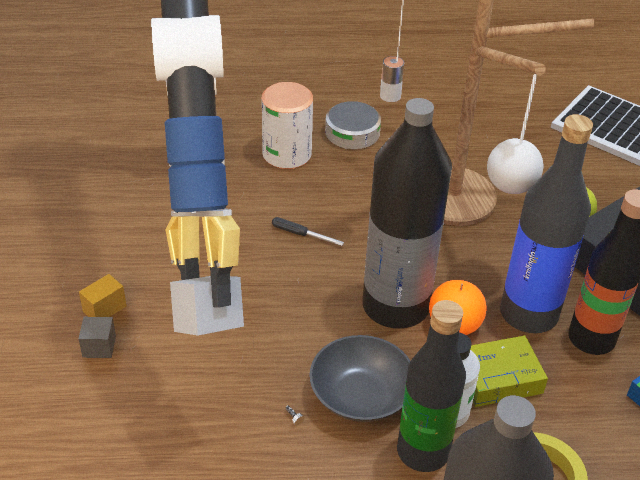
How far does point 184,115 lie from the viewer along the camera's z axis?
966 millimetres

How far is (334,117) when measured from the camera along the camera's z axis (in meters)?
1.49

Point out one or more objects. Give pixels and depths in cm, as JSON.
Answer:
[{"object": "bottle", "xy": [549, 236], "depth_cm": 111.8}]

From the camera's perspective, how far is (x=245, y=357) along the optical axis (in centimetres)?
119.0

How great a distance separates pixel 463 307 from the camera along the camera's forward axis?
3.873 feet

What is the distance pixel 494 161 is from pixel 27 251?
0.63 m

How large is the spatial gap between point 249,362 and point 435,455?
260 mm

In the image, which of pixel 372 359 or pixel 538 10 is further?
pixel 538 10

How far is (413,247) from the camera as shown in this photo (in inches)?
44.60

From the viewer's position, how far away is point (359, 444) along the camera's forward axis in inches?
43.44

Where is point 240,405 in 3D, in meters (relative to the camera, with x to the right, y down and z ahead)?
(-0.093, 0.193, 1.138)

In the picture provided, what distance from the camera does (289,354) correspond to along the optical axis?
1.20m

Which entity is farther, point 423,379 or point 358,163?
point 358,163

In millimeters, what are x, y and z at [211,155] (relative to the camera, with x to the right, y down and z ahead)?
(-108, -84, 970)

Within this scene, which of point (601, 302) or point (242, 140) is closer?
point (601, 302)

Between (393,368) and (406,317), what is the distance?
0.262 ft

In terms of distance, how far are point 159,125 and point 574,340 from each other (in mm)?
711

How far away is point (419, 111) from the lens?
1.04m
